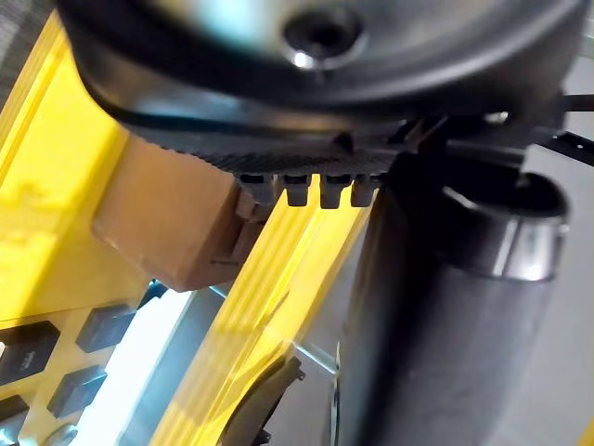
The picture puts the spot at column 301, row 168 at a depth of 3.1 in.
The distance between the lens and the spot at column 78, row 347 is 32.0 in.
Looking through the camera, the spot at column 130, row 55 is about 1.6 in away.
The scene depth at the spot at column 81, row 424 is 39.2 in.
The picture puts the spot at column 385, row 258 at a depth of 2.1 in.
